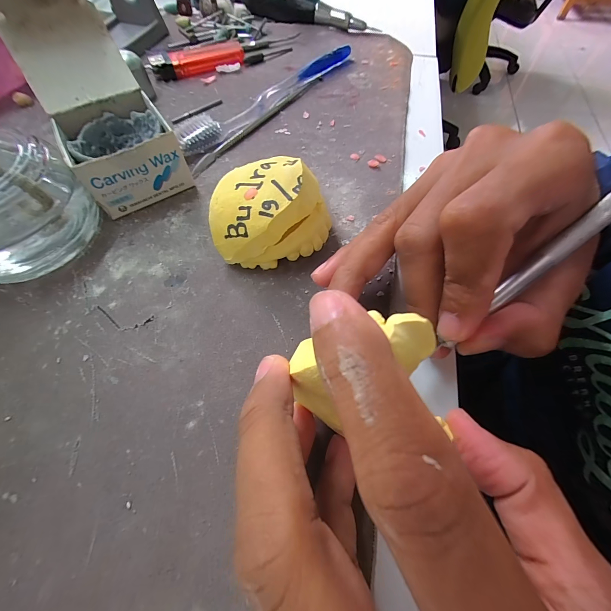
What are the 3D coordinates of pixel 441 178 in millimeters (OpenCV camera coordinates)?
(54, -51, 118)

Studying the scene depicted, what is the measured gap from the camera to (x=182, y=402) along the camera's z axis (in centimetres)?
12.5

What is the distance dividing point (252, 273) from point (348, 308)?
9.8 centimetres

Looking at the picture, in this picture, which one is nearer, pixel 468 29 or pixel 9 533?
pixel 9 533

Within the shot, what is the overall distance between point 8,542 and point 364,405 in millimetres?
141

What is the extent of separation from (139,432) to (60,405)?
3.8 centimetres

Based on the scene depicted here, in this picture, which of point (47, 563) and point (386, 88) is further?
point (386, 88)

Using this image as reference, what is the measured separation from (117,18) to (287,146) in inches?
10.33

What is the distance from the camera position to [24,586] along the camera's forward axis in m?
0.097

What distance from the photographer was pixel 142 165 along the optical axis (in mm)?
159

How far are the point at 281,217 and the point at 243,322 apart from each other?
53 mm

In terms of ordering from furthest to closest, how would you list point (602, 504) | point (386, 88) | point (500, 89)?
point (500, 89) > point (386, 88) > point (602, 504)

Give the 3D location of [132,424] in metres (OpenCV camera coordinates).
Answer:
(-0.072, 0.049, 0.121)

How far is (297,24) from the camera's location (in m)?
0.291

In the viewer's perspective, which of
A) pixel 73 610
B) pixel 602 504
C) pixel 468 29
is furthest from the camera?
pixel 468 29

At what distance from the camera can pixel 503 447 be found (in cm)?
9.3

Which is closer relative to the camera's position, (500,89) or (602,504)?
(602,504)

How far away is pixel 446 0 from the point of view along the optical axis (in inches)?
34.41

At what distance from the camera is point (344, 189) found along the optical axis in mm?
187

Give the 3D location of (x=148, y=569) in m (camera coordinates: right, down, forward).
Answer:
(-0.053, 0.089, 0.099)

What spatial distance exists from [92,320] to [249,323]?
0.252ft

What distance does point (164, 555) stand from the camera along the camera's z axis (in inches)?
3.97

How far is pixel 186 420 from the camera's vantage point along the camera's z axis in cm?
12.2
